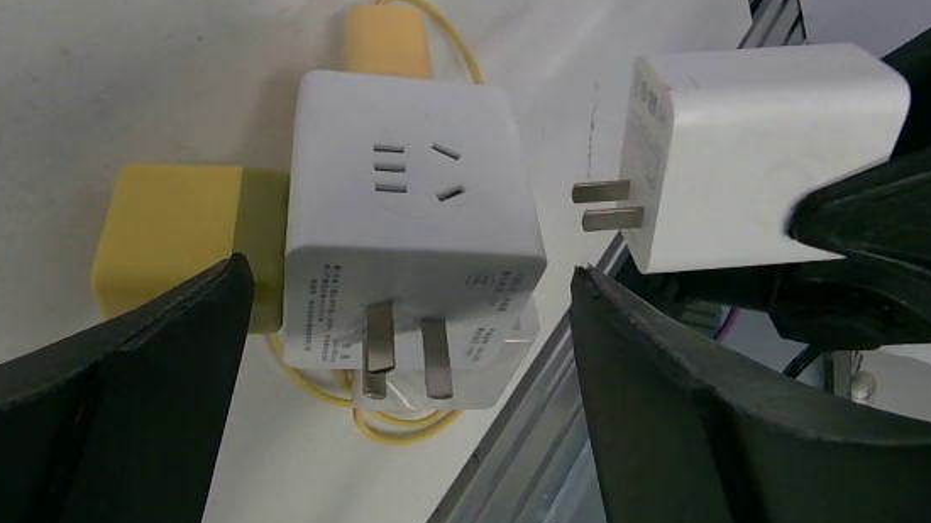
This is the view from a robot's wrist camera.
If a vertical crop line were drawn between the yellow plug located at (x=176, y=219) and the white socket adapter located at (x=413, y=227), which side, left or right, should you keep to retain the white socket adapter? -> Right
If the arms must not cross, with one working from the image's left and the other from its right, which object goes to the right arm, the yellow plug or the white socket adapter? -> The white socket adapter
